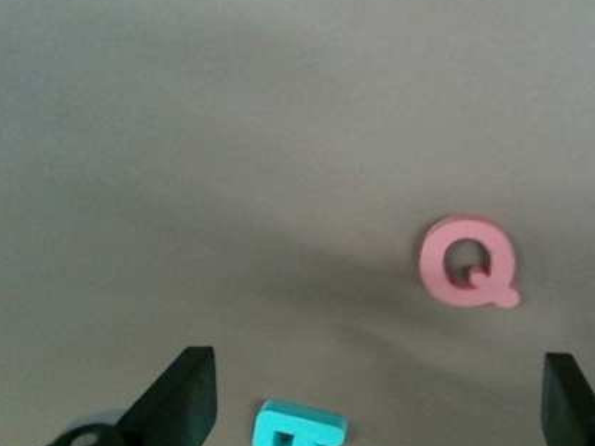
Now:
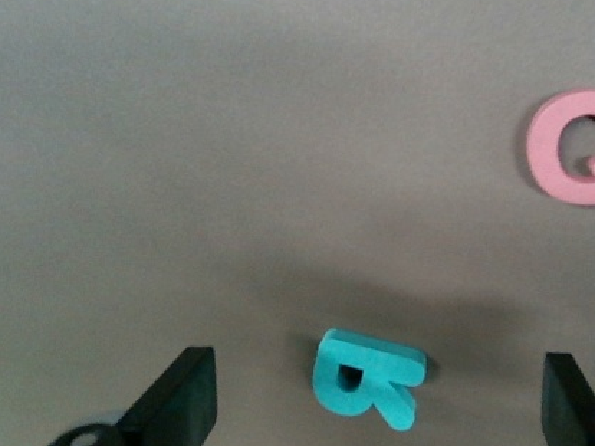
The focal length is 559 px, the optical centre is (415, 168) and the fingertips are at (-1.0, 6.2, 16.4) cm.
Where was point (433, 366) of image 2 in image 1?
[351, 431]
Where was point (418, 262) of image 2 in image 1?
[339, 348]
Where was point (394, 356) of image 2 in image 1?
[320, 423]
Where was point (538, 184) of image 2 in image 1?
[429, 290]
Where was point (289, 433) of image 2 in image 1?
out of view
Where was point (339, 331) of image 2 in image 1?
[275, 403]
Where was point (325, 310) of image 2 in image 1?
[263, 385]
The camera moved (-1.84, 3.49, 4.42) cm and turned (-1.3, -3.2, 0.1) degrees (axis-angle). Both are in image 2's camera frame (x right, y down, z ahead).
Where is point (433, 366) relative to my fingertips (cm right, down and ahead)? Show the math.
Match in image 1: (351, 431)
Lens distortion: small
With the camera's turn undone = (351, 431) rotated by (1.3, 3.2, -0.1) degrees = (383, 415)
Disparity in x = 383 - 433 = -50 px
Pixels from centre = 383 - 415 = -32 px
Depth = (focal length * move right - pixels from centre * move ahead) / disparity = (559 * (-1.84) - (-32) * 4.42) / (-50) = (-1028.56 - (-141.44)) / (-50) = -887.12 / (-50) = 17.7 cm
Right of the camera = (x - centre x) * depth / focal length = (433 - 415) * 17.7 / 559 = 0.6 cm
Down from the camera = (y - centre y) * depth / focal length = (366 - 168) * 17.7 / 559 = 6.3 cm
From the fingertips = (right, down, depth) - fingertips = (0.6, 6.3, 17.7) - (-1.0, 6.2, 16.4) = (1.6, 0.1, 1.3) cm
Between the fingers? maybe
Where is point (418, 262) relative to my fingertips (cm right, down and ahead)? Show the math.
Match in image 1: (339, 348)
Lens distortion: small
With the camera's turn undone = (339, 348) rotated by (1.3, 3.2, -0.1) degrees = (371, 333)
Disparity in y = 333 - 262 = 71 px
Pixels from centre = 333 - 168 = 165 px
Depth = (focal length * move down - pixels from centre * move ahead) / disparity = (559 * 3.49 - 165 * 4.42) / 71 = (1950.91 - 729.3) / 71 = 1221.61 / 71 = 17.2 cm
Right of the camera = (x - centre x) * depth / focal length = (418 - 415) * 17.2 / 559 = 0.1 cm
Down from the camera = (y - centre y) * depth / focal length = (262 - 168) * 17.2 / 559 = 2.9 cm
From the fingertips = (right, down, depth) - fingertips = (0.1, 2.9, 17.2) - (-1.0, 6.2, 16.4) = (1.1, -3.3, 0.8) cm
Between the fingers? no
